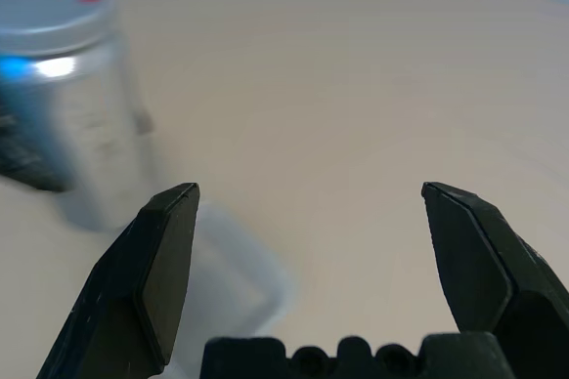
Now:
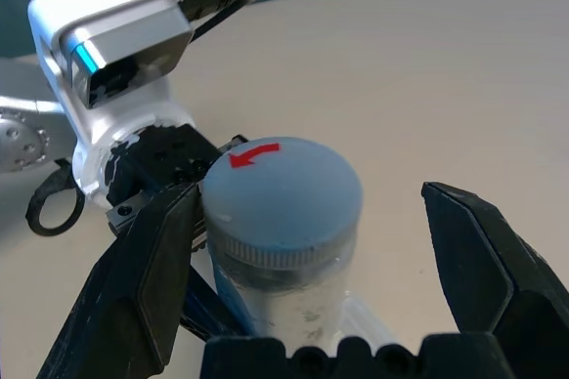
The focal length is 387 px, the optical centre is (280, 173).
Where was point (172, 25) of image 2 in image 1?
out of view
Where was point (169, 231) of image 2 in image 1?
on the gripper
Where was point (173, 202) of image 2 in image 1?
on the gripper
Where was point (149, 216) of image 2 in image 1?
on the gripper
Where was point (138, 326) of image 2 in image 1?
on the gripper
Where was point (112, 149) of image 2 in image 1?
out of view
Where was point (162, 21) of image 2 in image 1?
out of view
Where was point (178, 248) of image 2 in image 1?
on the gripper
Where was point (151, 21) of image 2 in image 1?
out of view
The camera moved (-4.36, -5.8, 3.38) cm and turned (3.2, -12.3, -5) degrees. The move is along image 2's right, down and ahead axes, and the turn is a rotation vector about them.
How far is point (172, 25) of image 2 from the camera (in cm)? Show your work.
Same point in image 1: out of view, so can't triangulate
Depth by eye ≈ 15.2 cm
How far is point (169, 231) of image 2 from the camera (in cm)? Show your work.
Same point in image 1: it moves with the camera, so can't triangulate
Depth by eye ≈ 9.8 cm
